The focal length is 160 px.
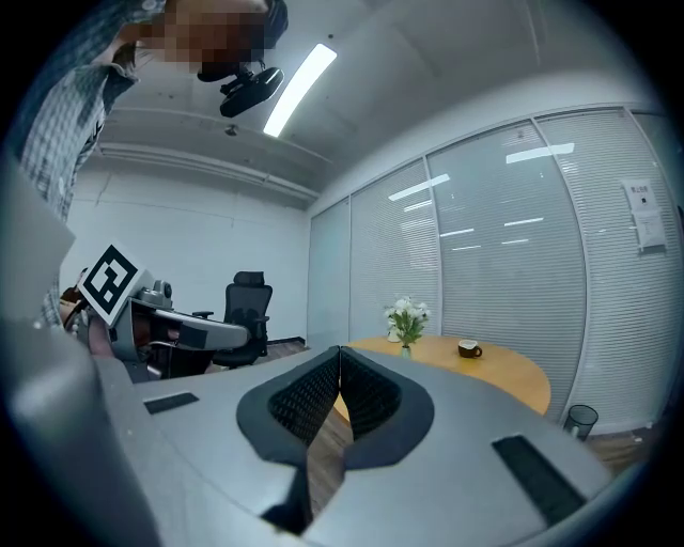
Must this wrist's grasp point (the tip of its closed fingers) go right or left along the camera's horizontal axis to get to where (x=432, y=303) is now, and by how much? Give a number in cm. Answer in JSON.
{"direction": "right", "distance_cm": 72.8}

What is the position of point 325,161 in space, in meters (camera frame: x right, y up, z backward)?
(-0.323, 2.026, -2.662)

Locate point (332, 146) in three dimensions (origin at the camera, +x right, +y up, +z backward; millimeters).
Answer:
(-174, 2179, -2430)

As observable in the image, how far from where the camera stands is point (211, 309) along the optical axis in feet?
6.30

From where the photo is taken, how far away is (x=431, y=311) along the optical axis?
1189 millimetres

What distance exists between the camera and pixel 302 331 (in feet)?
8.78

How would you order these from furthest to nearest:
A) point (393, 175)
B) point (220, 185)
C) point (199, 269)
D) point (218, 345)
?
1. point (220, 185)
2. point (199, 269)
3. point (393, 175)
4. point (218, 345)

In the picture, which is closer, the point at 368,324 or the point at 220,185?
the point at 368,324

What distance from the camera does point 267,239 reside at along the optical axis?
2494 millimetres

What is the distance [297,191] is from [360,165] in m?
1.13

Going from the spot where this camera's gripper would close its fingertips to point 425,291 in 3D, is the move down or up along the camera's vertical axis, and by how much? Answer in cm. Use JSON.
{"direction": "down", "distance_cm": 11.7}

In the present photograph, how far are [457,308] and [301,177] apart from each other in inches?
123.69

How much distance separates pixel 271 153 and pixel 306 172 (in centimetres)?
72.7

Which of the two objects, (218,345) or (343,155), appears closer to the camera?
(218,345)

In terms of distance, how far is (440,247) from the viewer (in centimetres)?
117.5

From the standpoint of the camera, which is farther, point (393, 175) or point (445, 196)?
point (393, 175)

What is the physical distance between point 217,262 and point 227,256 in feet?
0.54

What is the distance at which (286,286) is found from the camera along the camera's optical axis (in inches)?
102.21

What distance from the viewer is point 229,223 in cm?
215.8

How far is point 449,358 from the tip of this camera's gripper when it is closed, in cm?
83.0

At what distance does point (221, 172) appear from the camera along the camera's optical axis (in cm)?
173.3

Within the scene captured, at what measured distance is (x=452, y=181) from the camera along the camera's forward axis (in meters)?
1.09

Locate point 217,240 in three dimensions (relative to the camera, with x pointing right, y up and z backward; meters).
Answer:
(-1.878, 0.447, -2.047)

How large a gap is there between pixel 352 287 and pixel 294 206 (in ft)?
6.41

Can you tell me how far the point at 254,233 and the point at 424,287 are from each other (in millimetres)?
2499

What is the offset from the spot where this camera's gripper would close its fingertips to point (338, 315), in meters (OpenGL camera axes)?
(-0.053, -0.537, -1.962)

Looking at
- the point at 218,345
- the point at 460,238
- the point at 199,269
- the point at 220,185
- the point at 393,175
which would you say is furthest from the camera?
the point at 220,185
